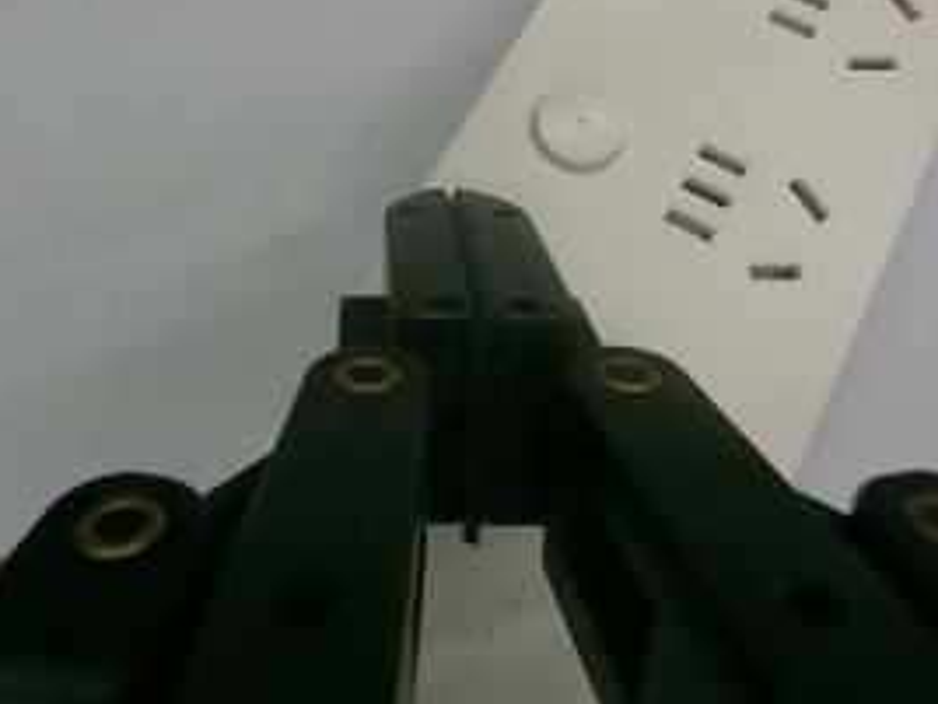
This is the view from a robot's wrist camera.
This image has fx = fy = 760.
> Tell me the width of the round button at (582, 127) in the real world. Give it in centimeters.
1.5 centimeters
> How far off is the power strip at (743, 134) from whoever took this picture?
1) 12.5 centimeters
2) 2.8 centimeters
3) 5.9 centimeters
1)
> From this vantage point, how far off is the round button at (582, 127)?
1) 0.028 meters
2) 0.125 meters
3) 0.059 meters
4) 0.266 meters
2)
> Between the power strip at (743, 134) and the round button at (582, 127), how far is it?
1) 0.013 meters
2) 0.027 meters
2)
